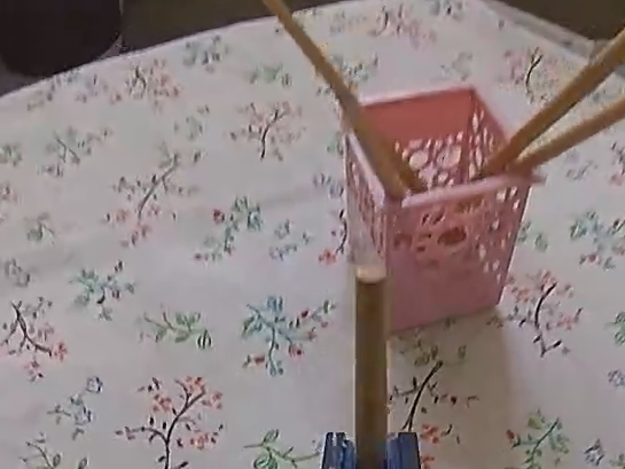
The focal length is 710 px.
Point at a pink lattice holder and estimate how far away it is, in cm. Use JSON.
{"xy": [443, 244], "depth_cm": 29.7}
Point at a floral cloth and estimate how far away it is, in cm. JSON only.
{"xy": [99, 353], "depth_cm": 34.0}
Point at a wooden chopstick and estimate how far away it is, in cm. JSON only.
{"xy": [398, 177], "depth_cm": 28.0}
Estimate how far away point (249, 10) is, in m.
1.036
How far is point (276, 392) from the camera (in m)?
0.330
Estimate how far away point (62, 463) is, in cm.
30.1
